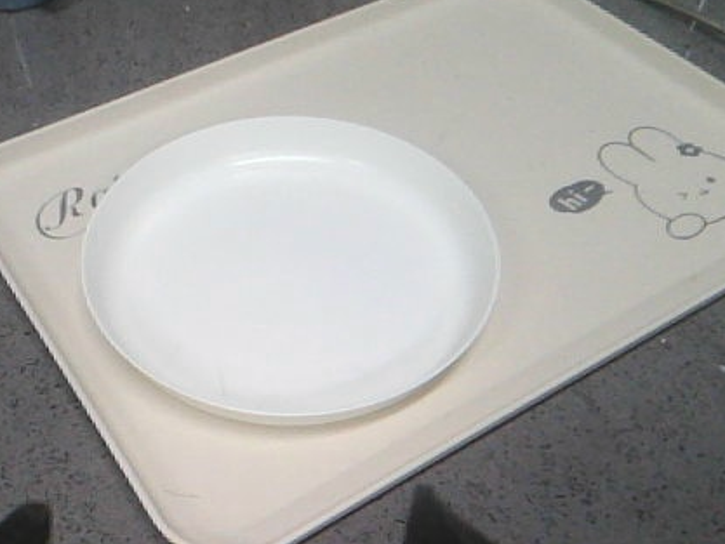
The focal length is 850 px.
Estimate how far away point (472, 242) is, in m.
0.388
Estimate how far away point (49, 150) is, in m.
0.447
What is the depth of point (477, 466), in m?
0.327
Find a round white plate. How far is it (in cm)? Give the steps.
Position in the image: (291, 268)
Opposite edges: (82, 270), (498, 270)
Span in pixels = 498 - 82 = 416 px
Actual span ≈ 18.0 cm
Distance from the camera = focal length × actual span / span in pixels = 850 × 18.0 / 416 = 36.8 cm
